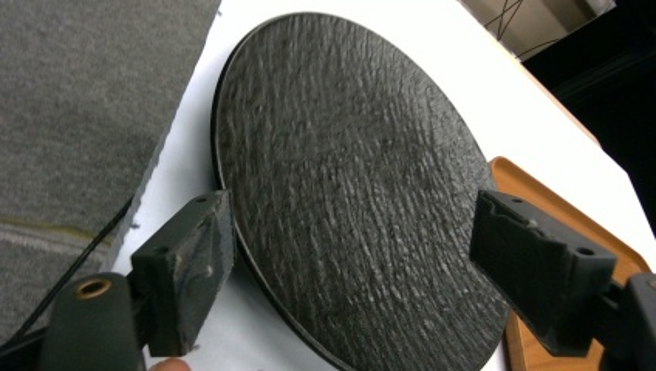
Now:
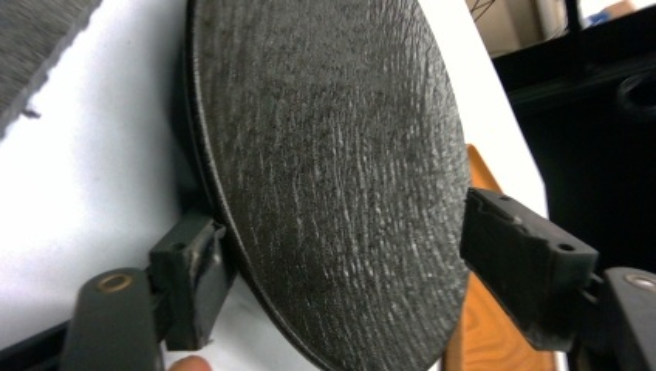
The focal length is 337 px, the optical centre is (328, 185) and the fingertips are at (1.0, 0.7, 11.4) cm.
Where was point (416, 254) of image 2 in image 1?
[448, 273]
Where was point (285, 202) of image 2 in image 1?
[305, 250]
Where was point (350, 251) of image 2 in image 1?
[374, 280]
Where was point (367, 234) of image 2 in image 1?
[390, 263]
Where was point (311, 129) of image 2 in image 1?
[322, 188]
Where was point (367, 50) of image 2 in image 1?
[365, 109]
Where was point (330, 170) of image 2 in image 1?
[345, 217]
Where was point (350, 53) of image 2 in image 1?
[349, 117]
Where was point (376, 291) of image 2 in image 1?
[406, 311]
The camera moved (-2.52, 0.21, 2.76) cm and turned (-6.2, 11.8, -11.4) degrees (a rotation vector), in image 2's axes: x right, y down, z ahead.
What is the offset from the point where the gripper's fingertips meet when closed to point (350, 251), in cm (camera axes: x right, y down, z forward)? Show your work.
Same point in image 1: (374, 280)
Lens distortion: small
Corrected for the turn = (374, 280) rotated by (6.2, -11.8, 11.4) degrees = (289, 242)
Parallax in x = 289 − 350 = -61 px
Pixels from centre = 289 − 328 = -39 px
Depth = (focal length × move right − pixels from centre × move ahead) / parallax = (337 × (-2.52) − (-39) × 2.76) / (-61) = (-849.24 − (-107.64)) / (-61) = -741.6 / (-61) = 12.2 cm
Right of the camera = (x − centre x) × depth / focal length = (350 − 328) × 12.2 / 337 = 0.8 cm
Down from the camera = (y − centre y) × depth / focal length = (251 − 185) × 12.2 / 337 = 2.4 cm
Offset = (right, down, depth) − fingertips = (0.8, 2.4, 12.2) − (1.0, 0.7, 11.4) = (-0.2, 1.7, 0.8) cm
Would the fingertips close on that exact spot? maybe
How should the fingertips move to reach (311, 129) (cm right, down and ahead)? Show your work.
Same point in image 1: (322, 188)
Lens distortion: small
Corrected for the turn = (322, 188) rotated by (6.2, -11.8, 11.4) degrees = (255, 143)
Parallax in x = 255 − 311 = -56 px
Pixels from centre = 255 − 328 = -73 px
Depth = (focal length × move right − pixels from centre × move ahead) / parallax = (337 × (-2.52) − (-73) × 2.76) / (-56) = (-849.24 − (-201.48)) / (-56) = -647.76 / (-56) = 11.6 cm
Right of the camera = (x − centre x) × depth / focal length = (311 − 328) × 11.6 / 337 = -0.6 cm
Down from the camera = (y − centre y) × depth / focal length = (129 − 185) × 11.6 / 337 = -1.9 cm
Offset = (right, down, depth) − fingertips = (-0.6, -1.9, 11.6) − (1.0, 0.7, 11.4) = (-1.6, -2.6, 0.2) cm
Would the fingertips close on that exact spot? no
